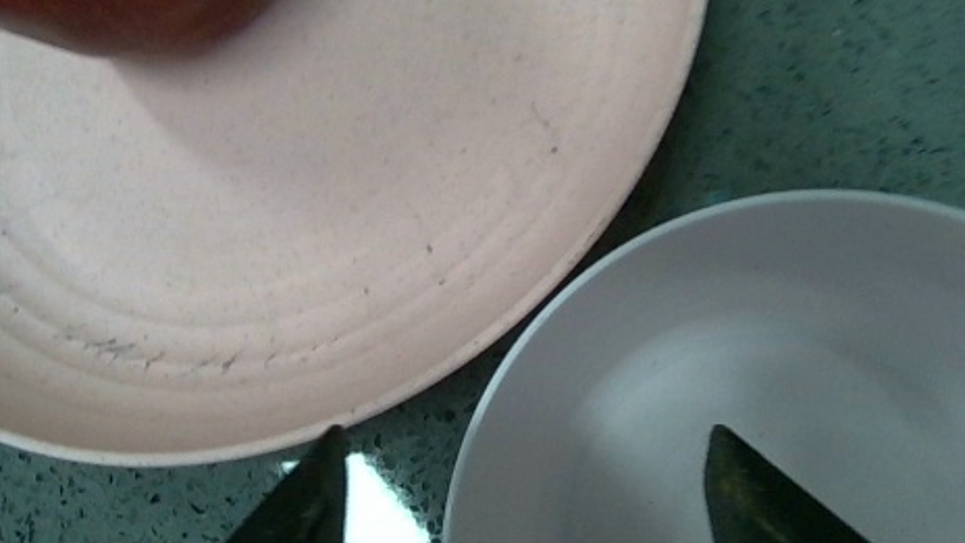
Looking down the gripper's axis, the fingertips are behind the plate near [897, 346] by 5.0 cm.
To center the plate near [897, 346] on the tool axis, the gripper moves 7.7 cm right and 2.1 cm down.
